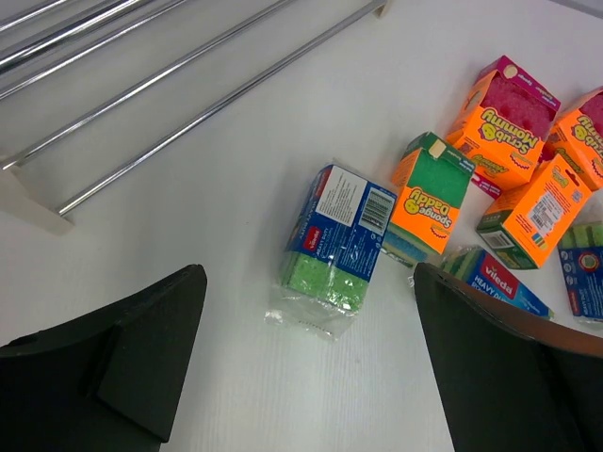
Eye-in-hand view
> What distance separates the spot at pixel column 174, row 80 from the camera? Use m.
0.379 metres.
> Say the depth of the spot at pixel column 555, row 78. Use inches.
21.3 inches.
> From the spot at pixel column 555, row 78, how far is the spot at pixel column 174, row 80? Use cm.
53.6 centimetres.
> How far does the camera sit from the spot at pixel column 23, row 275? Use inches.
12.5 inches.
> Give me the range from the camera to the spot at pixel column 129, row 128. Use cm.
35.9 centimetres.
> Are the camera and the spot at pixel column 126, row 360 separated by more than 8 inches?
No.
